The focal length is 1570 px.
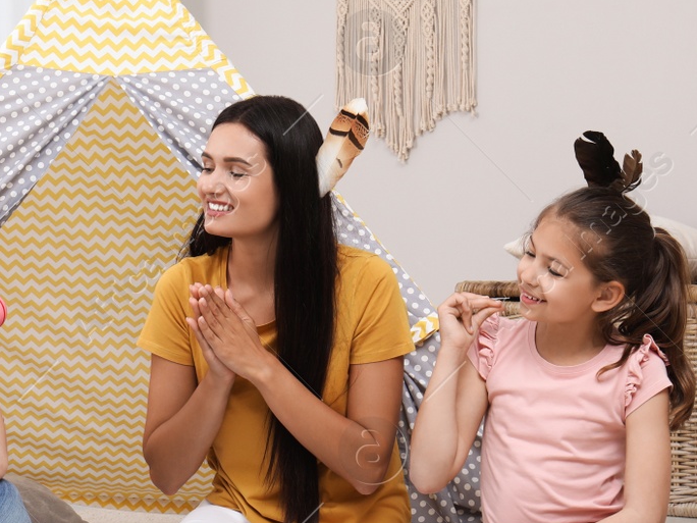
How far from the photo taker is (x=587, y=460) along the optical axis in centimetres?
209

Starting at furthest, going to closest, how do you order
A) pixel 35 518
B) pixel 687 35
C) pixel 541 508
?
pixel 687 35 → pixel 35 518 → pixel 541 508

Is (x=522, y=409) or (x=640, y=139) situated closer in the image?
(x=522, y=409)

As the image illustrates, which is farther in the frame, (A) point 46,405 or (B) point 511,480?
(A) point 46,405

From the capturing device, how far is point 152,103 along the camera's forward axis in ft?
8.35

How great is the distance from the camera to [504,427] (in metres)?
2.15

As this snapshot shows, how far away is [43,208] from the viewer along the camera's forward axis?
9.10ft

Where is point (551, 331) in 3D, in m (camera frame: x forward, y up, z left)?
(2.18, -0.10, -0.27)

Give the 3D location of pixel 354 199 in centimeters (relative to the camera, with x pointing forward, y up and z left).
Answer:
(432, 17, -1)

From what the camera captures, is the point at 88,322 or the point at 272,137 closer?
the point at 272,137

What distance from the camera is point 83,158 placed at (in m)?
2.74

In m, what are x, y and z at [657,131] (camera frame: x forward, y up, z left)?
(3.79, 0.31, -0.72)

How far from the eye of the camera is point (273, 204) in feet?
7.04

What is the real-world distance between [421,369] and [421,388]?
0.03 meters

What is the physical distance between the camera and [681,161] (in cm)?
375

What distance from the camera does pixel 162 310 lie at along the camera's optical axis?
7.14 feet

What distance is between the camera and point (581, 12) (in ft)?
12.8

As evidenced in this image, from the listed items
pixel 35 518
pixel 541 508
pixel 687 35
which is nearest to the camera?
pixel 541 508

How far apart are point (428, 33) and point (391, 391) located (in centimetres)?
209

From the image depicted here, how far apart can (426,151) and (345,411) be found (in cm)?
204

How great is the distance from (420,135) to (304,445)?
2.15 metres

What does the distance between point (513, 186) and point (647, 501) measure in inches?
80.7

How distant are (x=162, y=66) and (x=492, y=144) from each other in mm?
1611
